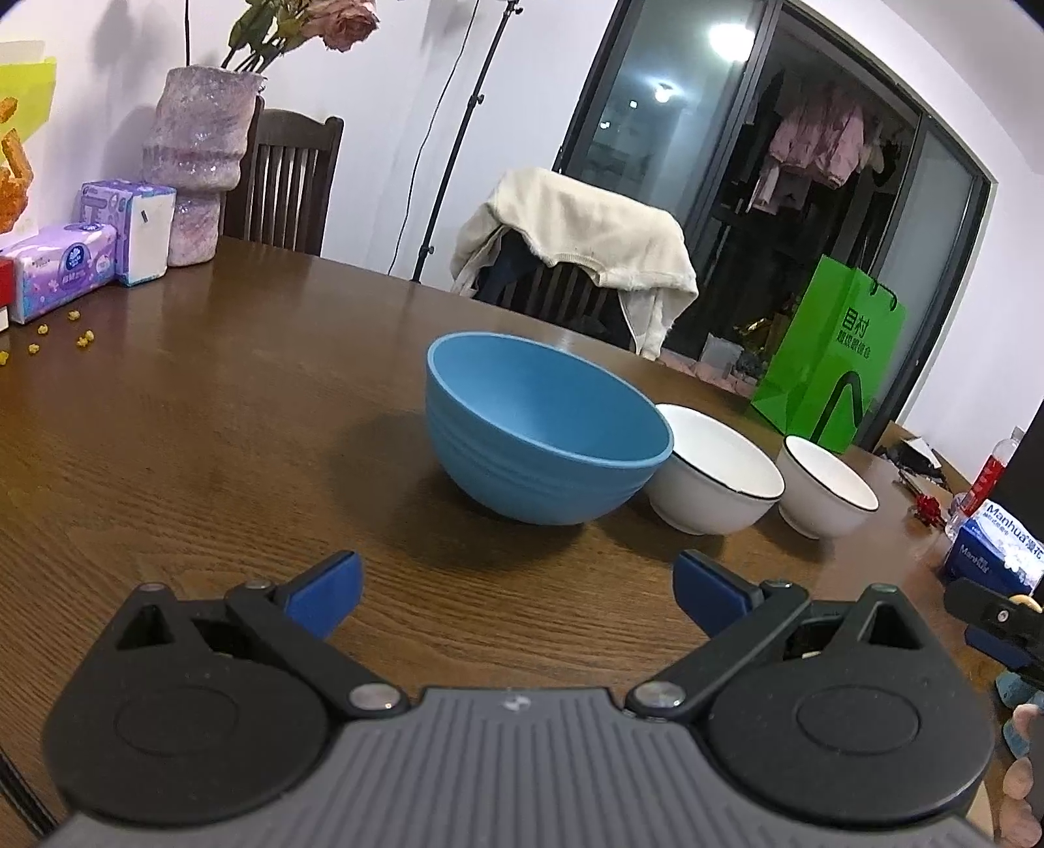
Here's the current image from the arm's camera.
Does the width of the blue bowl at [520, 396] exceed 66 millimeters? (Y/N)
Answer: Y
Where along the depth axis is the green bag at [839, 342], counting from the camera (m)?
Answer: 0.591 meters
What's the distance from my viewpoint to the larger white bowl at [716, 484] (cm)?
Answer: 28.1 centimeters
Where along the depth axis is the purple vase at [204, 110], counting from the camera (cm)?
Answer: 36.0 centimeters
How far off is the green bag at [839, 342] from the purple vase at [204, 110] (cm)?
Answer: 87.1 centimeters
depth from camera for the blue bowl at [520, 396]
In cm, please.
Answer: 34.6 centimeters
